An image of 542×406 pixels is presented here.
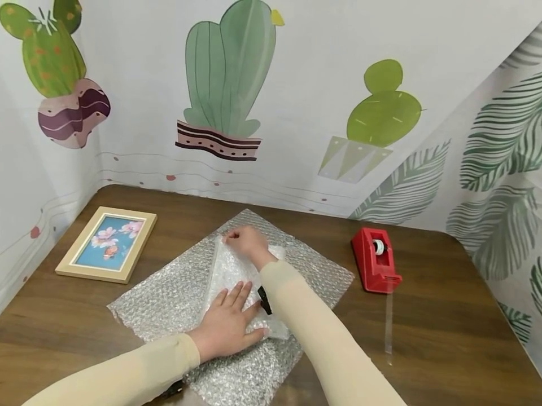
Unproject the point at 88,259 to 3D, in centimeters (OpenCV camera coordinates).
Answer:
(-38.8, 13.4, 52.5)

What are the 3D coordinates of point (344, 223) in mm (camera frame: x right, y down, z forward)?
(193, 60, 734)

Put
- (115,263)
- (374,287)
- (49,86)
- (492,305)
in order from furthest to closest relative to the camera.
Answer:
(492,305) → (374,287) → (115,263) → (49,86)

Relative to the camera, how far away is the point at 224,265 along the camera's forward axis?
1.815 ft

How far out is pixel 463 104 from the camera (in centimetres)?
49.3

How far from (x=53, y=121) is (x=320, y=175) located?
0.548 metres

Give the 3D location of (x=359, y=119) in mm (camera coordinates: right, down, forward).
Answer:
(162, -172, 512)

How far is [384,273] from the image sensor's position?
22.86 inches

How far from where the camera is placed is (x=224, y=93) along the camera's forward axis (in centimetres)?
47.0

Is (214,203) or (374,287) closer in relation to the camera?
(374,287)

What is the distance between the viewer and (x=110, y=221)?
1.966 feet

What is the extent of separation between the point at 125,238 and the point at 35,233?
16.6 centimetres

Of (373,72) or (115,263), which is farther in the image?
(115,263)

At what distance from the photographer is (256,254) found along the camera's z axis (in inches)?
19.28

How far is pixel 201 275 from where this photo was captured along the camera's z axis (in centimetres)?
55.4

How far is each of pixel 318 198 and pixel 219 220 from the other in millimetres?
264

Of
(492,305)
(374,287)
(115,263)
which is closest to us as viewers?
(115,263)

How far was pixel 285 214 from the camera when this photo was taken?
739 millimetres

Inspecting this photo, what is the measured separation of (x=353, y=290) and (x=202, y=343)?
13.79 inches

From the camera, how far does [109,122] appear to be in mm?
541

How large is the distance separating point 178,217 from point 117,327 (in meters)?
0.290

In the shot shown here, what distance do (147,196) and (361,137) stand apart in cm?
54.6

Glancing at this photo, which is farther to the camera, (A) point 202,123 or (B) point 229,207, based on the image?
(B) point 229,207
